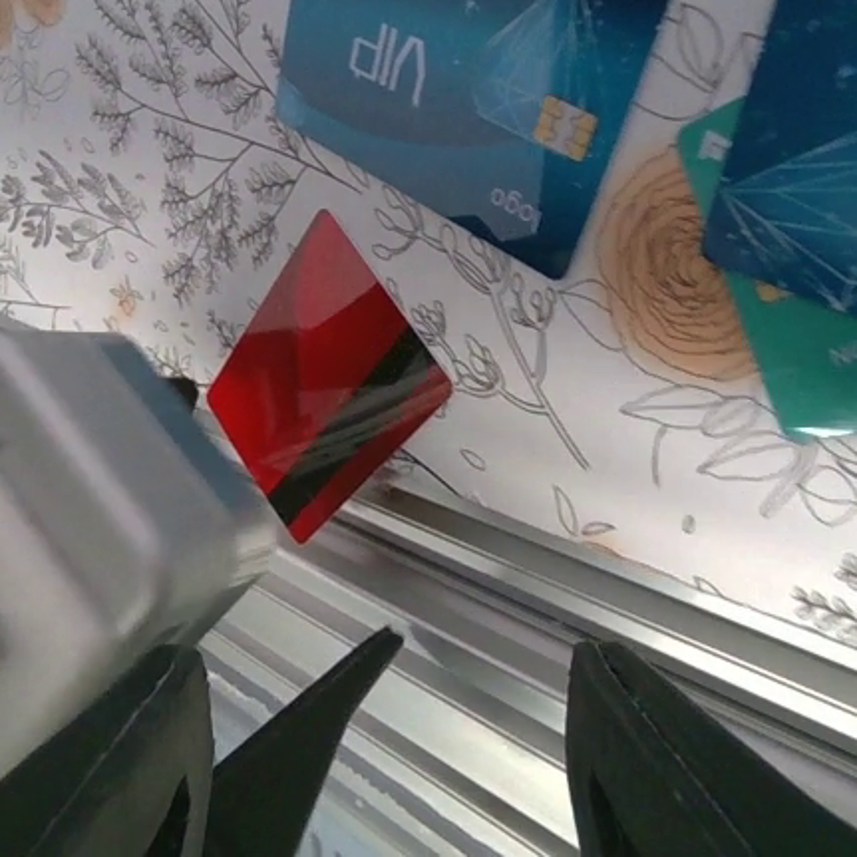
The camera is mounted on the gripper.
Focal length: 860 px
If the gripper were moved 18 centimeters forward, would its fingertips stop short of the blue VIP card?
Answer:
no
left or right: the blue VIP card position relative to gripper in the image?
Answer:
right
